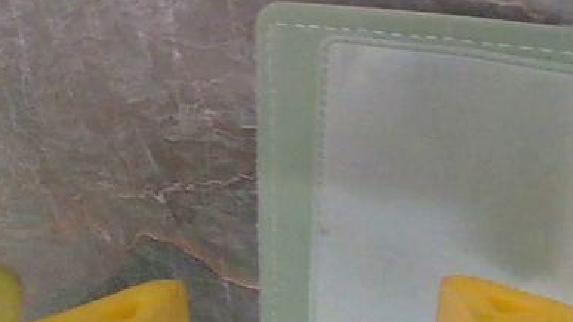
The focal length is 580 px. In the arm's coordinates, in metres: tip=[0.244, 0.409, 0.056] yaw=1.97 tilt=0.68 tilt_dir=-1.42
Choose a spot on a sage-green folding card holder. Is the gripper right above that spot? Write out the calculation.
Sage-green folding card holder: pixel (570, 163)
Going straight down, the gripper lands at: (390, 236)
Offset right in the picture ≈ 0.029 m
Offset up in the picture ≈ 0.022 m
Picture right, in the arm's axes = (cos(yaw), sin(yaw)) = (cos(1.97), sin(1.97)) = (-0.389, 0.921)
Picture up, in the arm's axes = (-sin(yaw), cos(yaw)) = (-0.921, -0.389)
Move = offset right × picture right + offset up × picture up = 0.029 × (-0.389, 0.921) + 0.022 × (-0.921, -0.389) = (-0.032, 0.018) m
New position = tip + move = (0.244, 0.409) + (-0.032, 0.018) = (0.212, 0.427) m
Distance to move = √((-0.032)² + 0.018²) = 0.037 m
Lined up (within 0.02 m)? 0.037 ≥ 0.02, so no
